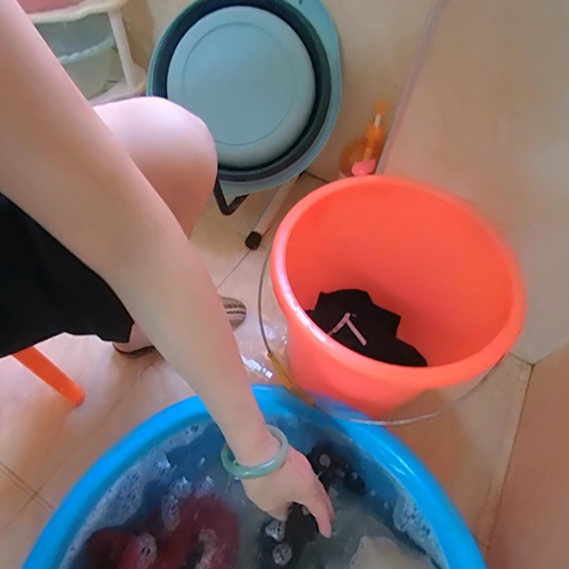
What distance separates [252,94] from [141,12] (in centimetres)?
46.2

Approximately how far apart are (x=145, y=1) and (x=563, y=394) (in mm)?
1166

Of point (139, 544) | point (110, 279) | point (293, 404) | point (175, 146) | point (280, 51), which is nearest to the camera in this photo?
point (110, 279)

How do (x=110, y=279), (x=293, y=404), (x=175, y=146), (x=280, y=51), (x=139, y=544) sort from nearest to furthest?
(x=110, y=279) < (x=175, y=146) < (x=139, y=544) < (x=293, y=404) < (x=280, y=51)

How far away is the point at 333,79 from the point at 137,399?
0.669 m

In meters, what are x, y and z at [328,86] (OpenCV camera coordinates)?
(0.080, -0.361, 0.705)

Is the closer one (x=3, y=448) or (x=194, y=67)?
(x=3, y=448)

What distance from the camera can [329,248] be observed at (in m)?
0.683

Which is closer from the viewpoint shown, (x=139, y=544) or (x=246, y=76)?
(x=139, y=544)

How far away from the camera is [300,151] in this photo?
2.456ft

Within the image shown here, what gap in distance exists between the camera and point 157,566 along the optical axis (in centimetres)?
43.1

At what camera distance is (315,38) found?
2.283 ft

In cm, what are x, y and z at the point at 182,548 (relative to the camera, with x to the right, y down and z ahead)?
(-11.6, 30.1, 44.1)

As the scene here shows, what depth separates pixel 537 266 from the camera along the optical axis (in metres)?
0.632

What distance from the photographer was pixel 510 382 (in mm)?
744

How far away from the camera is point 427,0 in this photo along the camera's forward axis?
1.534ft

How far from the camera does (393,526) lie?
475 mm

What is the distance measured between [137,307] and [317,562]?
407mm

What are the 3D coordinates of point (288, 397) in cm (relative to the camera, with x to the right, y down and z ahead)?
(0.6, 15.6, 53.5)

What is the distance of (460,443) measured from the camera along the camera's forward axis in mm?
731

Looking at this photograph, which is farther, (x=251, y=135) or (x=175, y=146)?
(x=251, y=135)

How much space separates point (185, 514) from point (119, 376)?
1.012 ft

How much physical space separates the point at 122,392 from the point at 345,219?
1.589ft
